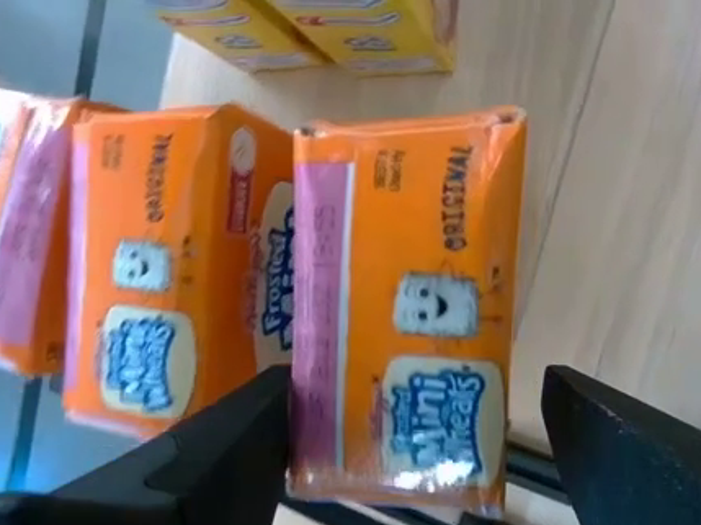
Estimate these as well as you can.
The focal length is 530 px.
<question>How far are you from the orange box at (183,190)? Measure from the fingertips. [m]</question>
<answer>0.062 m.</answer>
